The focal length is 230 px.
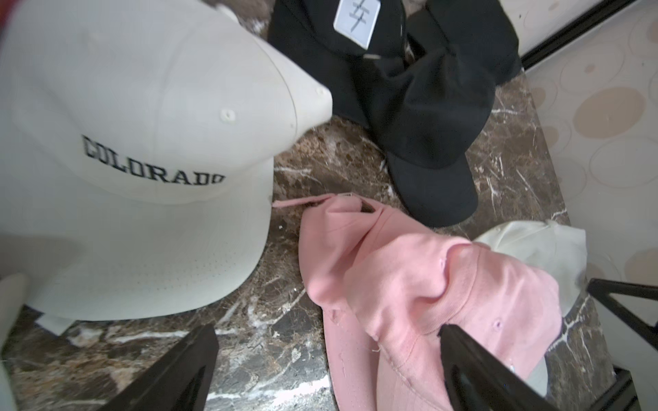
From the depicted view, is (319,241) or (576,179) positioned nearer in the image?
(319,241)

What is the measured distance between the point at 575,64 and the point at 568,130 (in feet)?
0.50

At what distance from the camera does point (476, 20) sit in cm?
38.8

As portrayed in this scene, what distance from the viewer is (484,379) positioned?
0.227 feet

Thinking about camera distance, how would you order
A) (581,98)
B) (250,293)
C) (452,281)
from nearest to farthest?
(452,281) → (250,293) → (581,98)

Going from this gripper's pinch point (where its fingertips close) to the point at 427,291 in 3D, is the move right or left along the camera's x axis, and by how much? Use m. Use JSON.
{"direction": "right", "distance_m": 0.066}

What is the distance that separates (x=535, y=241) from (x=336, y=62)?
0.35 m

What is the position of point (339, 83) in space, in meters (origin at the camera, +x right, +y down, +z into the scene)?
(0.015, -0.131, 0.264)

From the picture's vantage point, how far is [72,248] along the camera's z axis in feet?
0.51

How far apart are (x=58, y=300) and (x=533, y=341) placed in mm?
317

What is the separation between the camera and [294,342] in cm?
20.9

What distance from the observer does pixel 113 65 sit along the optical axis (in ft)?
0.35

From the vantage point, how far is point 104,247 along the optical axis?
161 millimetres

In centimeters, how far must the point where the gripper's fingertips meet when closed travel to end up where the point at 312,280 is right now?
10.2

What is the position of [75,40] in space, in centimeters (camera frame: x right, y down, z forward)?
(-11.6, -7.1, 10.6)

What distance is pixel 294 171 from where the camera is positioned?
247 mm

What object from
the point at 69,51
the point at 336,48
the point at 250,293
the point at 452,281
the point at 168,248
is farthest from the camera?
the point at 336,48

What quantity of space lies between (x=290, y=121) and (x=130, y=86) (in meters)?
0.08

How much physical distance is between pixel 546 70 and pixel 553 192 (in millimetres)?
337

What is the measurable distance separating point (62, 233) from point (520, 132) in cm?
72.9

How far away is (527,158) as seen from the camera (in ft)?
1.64

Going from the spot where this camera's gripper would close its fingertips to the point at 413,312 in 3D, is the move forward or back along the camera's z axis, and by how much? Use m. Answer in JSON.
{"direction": "forward", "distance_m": 0.062}

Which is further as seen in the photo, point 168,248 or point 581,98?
point 581,98

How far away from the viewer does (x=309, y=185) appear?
0.824ft

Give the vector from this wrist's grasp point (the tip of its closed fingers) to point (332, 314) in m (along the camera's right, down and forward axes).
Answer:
(0.005, 0.046, 0.118)

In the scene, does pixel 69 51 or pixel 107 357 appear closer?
pixel 69 51

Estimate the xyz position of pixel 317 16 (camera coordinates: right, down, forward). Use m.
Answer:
(-0.010, -0.196, 0.256)
